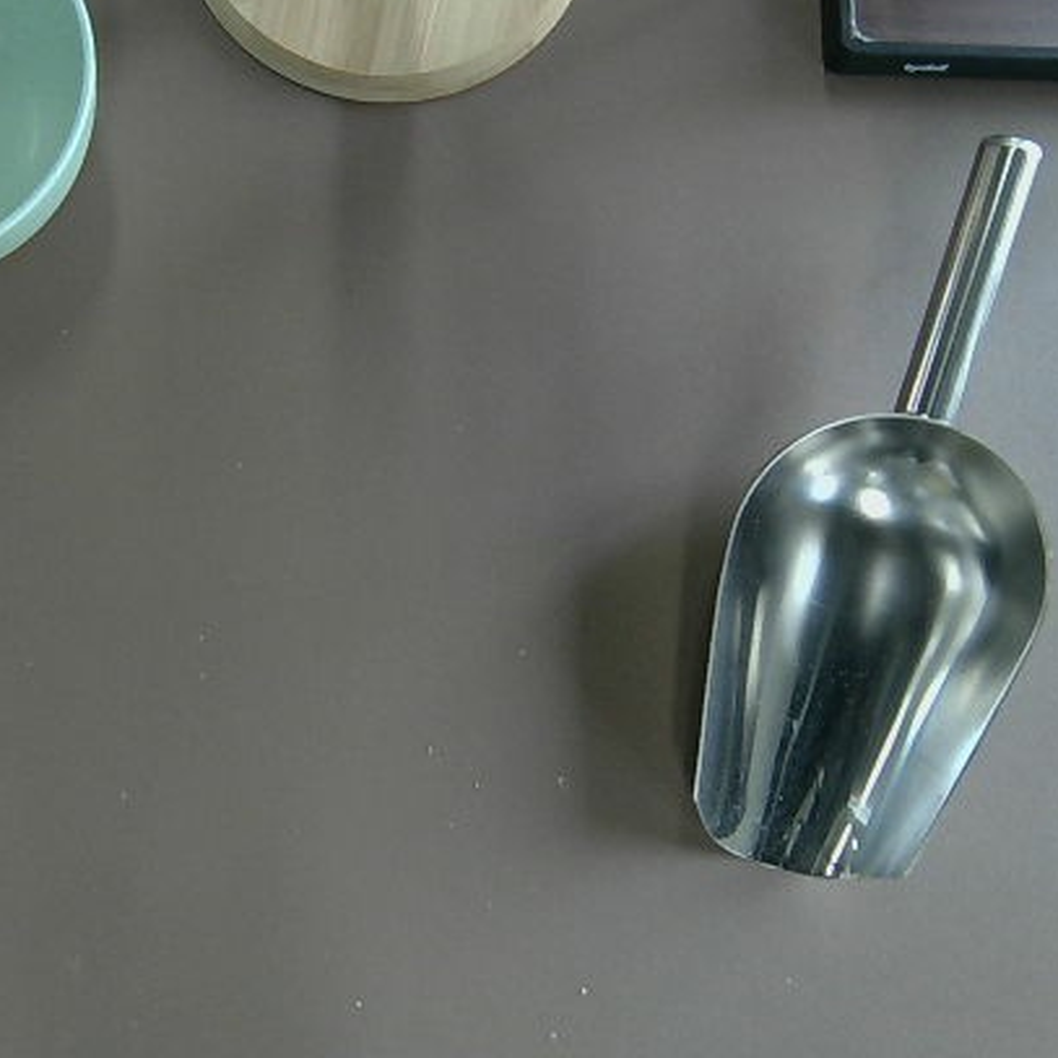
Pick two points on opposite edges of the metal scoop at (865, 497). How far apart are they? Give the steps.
Real span ≈ 8.6 cm
Edges: (759, 478), (1040, 529)
Span in pixels = √((1040 − 759)² + (529 − 478)²) = 286 px
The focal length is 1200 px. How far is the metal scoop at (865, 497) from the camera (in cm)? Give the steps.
Distance = focal length × real span ÷ span in pixels = 1200 × 8.6 ÷ 286 = 36.1 cm
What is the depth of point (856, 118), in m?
0.44
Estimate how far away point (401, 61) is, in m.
0.42
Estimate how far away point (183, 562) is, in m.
0.40
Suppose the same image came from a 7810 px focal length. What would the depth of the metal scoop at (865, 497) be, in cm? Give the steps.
Distance = focal length × real span ÷ span in pixels = 7810 × 8.6 ÷ 286 = 234.8 cm
